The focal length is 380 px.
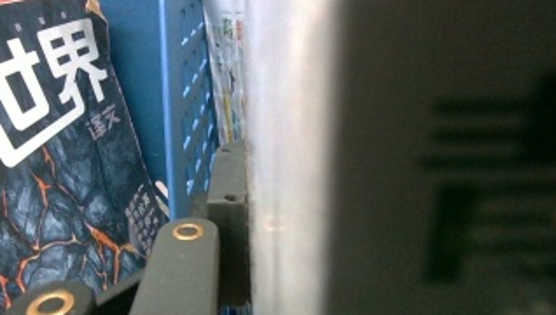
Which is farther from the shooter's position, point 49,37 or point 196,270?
point 49,37

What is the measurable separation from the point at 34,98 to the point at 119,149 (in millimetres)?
63

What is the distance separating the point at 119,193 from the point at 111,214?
1.5cm

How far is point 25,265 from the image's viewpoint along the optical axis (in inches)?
4.96

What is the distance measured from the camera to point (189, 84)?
14.9cm

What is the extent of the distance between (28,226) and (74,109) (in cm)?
5.9

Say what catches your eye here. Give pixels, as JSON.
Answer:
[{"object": "close magazine", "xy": [472, 154]}]

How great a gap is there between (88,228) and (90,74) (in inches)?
2.93

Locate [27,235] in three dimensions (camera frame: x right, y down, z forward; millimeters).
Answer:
(-90, 28, 129)

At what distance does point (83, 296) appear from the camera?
0.065m

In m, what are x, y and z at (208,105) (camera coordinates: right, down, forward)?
(-0.034, -0.025, 0.183)

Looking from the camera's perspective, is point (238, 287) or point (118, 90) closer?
point (238, 287)

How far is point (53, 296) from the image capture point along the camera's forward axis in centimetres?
6.4

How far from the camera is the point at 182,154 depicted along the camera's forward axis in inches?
5.46

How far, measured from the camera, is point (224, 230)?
0.298ft

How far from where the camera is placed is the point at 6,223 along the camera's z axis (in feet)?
0.399

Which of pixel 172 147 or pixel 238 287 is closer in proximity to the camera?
pixel 238 287

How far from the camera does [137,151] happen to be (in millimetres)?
218
